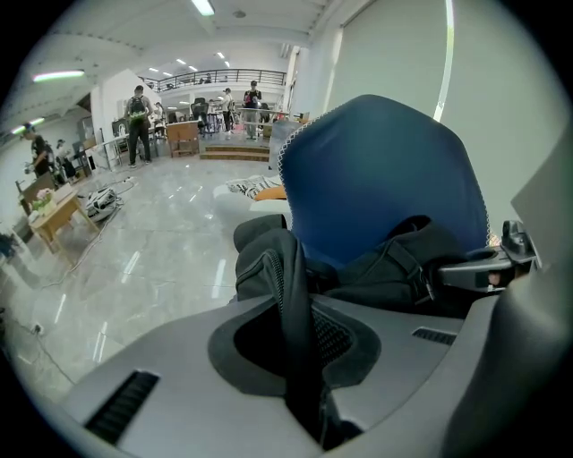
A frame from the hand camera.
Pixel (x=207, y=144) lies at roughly 2476 millimetres from the camera.
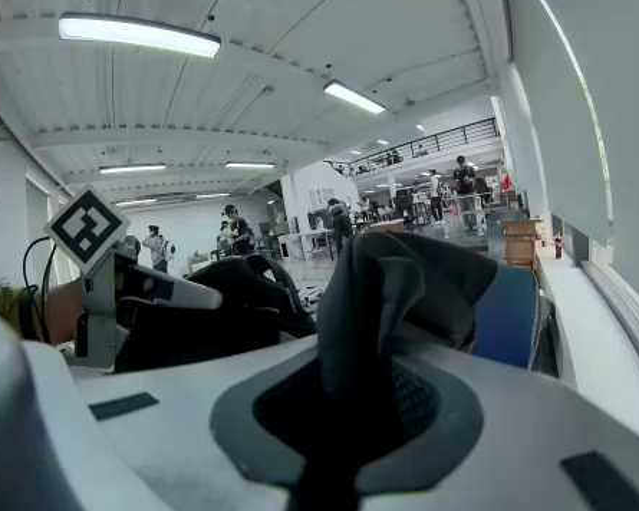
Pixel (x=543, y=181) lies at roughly 1488 millimetres from the camera.
